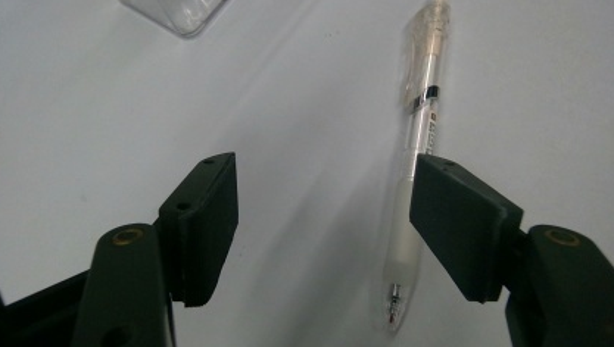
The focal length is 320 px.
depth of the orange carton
not in this picture
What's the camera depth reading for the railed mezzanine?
not in view
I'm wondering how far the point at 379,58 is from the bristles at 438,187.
not in frame
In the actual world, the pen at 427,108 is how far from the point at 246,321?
about 4.7 in
